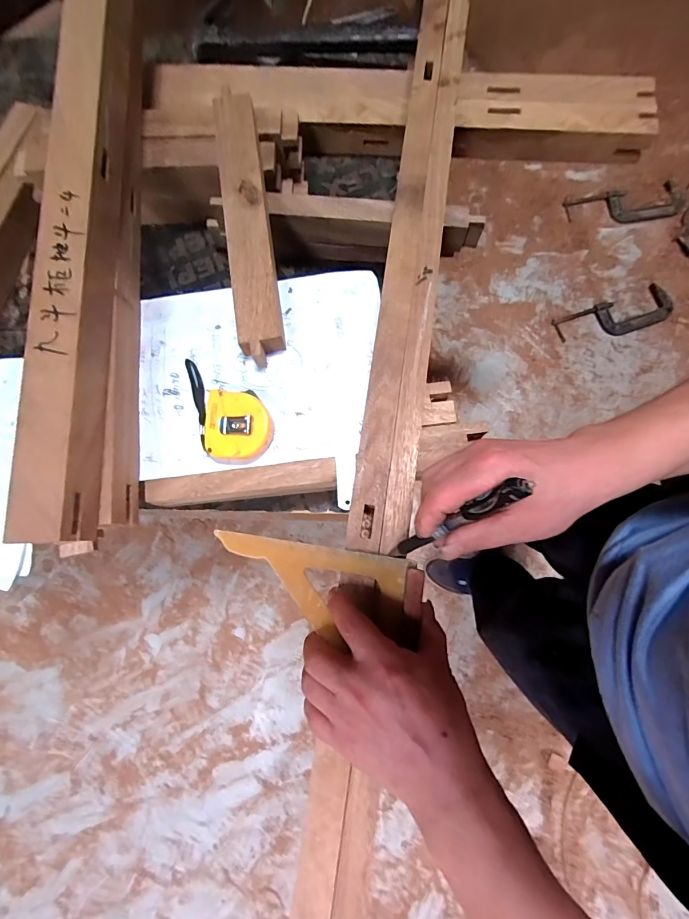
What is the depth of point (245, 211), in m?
0.43
